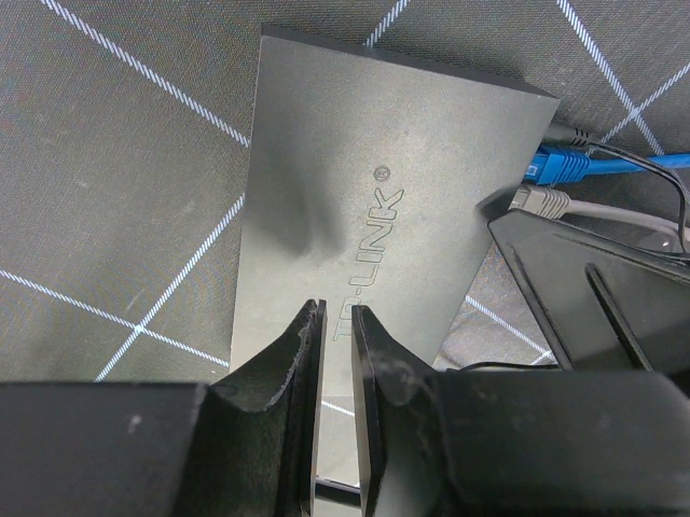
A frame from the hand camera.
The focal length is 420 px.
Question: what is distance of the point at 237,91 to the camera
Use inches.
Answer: 5.8

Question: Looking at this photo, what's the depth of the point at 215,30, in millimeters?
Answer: 135

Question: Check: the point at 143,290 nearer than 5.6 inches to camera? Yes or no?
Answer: No

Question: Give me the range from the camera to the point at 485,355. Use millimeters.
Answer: 256

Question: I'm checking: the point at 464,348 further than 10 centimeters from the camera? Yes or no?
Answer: Yes

